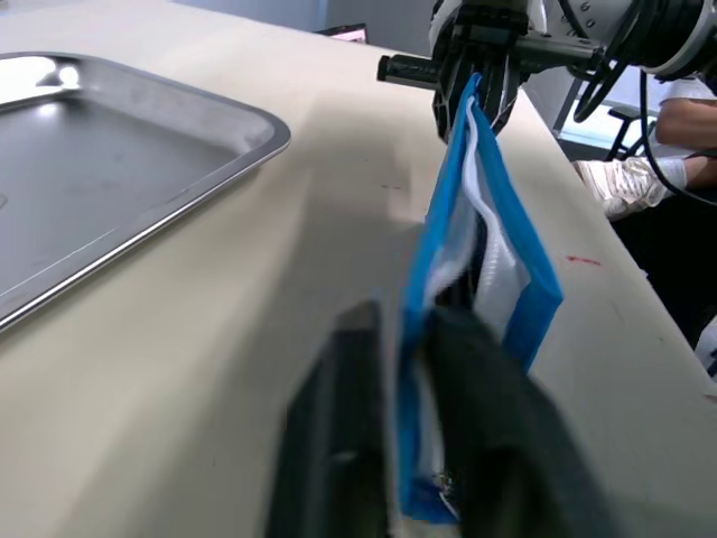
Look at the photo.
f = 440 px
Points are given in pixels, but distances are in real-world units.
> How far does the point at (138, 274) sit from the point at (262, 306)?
Around 5.6 cm.
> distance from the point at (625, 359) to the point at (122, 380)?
Around 20.5 cm.
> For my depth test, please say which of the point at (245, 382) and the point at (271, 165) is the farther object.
That would be the point at (271, 165).
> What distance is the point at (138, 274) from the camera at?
Looks like 18.7 cm.
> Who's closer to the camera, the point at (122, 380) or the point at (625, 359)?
The point at (122, 380) is closer to the camera.
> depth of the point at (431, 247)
9.4 cm.
